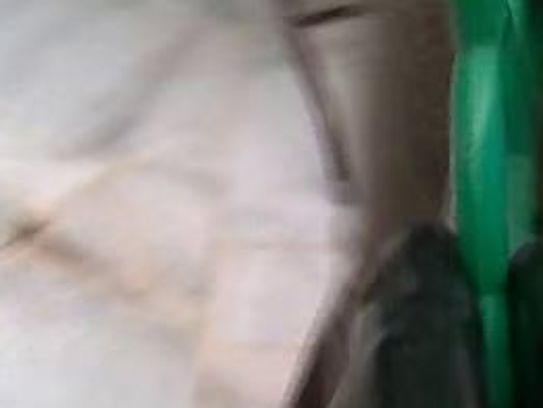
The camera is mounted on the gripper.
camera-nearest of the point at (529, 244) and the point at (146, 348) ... The point at (529, 244).
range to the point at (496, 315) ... 3.2 in.
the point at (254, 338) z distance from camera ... 36.8 in.
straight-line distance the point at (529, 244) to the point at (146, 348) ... 34.0 in.
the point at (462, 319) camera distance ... 2.9 in.
